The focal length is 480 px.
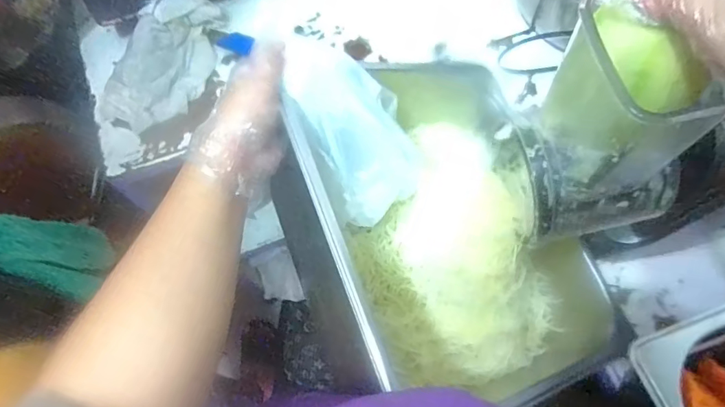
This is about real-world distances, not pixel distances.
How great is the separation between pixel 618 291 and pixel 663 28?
0.319 metres

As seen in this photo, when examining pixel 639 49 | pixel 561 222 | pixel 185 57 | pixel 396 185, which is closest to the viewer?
pixel 639 49

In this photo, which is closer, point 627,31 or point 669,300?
point 627,31

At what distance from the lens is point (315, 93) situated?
0.403 meters

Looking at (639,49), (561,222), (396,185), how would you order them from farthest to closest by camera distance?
(396,185)
(561,222)
(639,49)

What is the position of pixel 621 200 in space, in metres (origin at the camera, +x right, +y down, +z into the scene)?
(0.184, -0.002, 0.341)

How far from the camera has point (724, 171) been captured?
0.339m

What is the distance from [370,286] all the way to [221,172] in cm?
20.2

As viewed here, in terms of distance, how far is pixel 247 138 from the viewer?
0.360 metres

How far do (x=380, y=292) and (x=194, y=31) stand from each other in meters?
0.403

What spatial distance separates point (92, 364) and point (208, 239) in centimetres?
10.4

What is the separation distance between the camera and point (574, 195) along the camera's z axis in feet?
1.091

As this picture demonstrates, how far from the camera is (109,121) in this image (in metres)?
0.582

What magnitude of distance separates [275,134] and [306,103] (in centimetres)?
3.7

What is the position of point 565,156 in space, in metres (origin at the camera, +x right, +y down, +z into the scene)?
(0.137, -0.031, 0.324)

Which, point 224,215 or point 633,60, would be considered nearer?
point 633,60

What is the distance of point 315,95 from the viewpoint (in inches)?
15.88

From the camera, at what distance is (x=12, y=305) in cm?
43.5

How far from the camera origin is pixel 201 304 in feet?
1.030

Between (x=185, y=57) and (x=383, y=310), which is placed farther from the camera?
(x=185, y=57)

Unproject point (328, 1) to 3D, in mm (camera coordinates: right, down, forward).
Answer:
(-45, -260, 628)

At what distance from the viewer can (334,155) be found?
0.418 metres

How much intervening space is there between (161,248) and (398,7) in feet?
1.475
